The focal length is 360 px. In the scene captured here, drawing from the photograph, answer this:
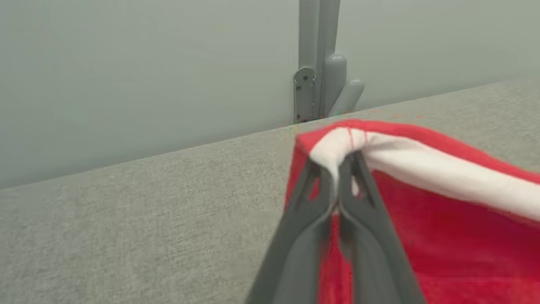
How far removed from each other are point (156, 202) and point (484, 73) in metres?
0.714

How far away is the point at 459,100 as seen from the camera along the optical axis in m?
0.302

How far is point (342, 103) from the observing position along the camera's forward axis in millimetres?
612

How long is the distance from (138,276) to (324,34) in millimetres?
447

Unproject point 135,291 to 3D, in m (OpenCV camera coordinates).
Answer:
(-0.063, 0.067, 0.185)

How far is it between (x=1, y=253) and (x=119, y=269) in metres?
0.066

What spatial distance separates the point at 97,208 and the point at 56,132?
1.163ft

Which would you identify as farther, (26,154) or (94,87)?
(26,154)

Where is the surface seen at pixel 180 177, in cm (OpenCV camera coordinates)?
(-5.6, 1.6, 24.2)

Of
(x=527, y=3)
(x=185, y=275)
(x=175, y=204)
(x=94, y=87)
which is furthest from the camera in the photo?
(x=527, y=3)

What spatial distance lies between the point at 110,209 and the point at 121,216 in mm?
10

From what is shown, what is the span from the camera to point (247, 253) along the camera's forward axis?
19.5 centimetres

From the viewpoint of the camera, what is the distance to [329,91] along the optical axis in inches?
23.61

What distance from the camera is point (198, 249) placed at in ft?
0.654

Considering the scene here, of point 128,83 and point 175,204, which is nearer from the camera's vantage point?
point 175,204

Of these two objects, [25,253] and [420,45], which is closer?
[25,253]

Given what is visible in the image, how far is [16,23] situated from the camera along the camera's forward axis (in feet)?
1.369

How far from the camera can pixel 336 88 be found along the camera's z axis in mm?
597

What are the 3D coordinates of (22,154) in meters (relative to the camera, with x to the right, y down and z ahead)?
(-0.334, 0.002, 0.535)

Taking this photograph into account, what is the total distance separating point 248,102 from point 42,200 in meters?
0.367

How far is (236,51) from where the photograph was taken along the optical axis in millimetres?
506

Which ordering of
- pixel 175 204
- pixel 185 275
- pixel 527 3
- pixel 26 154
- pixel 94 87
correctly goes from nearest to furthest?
1. pixel 185 275
2. pixel 175 204
3. pixel 94 87
4. pixel 26 154
5. pixel 527 3

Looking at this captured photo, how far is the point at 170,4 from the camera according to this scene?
1.446ft
